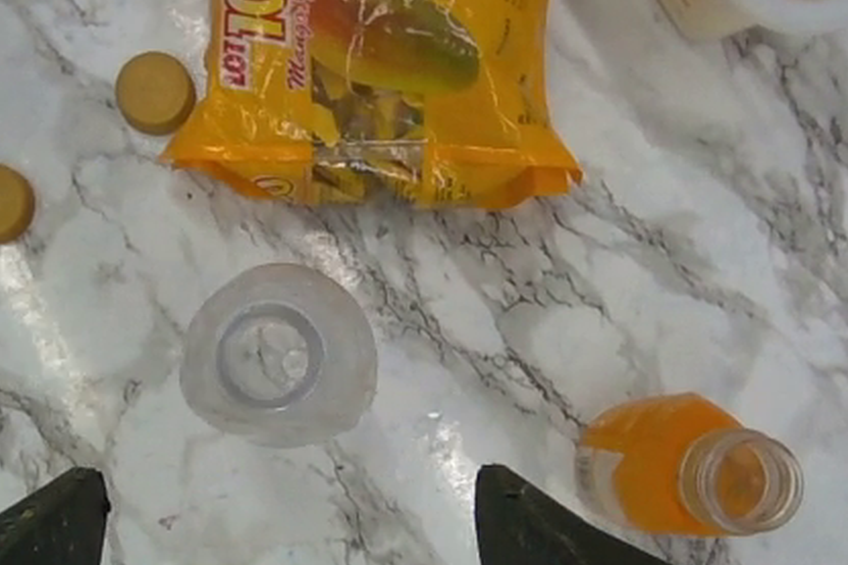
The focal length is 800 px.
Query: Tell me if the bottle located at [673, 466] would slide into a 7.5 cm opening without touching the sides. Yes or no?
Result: Yes
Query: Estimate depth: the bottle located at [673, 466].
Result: About 31.3 cm
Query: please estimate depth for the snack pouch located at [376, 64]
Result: About 34.8 cm
